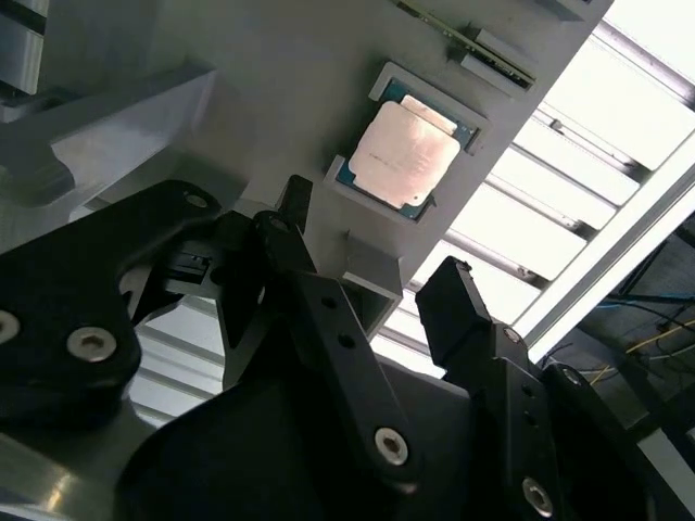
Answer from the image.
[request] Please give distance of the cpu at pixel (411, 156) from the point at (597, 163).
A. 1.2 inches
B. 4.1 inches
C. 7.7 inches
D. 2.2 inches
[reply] B
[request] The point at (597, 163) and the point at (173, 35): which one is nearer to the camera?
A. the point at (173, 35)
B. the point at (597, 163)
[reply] A
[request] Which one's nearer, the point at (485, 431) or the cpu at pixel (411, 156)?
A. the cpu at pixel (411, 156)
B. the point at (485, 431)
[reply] B
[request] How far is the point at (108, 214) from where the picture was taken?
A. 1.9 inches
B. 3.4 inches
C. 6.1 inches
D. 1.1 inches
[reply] B
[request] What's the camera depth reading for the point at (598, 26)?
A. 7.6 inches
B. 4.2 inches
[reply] A
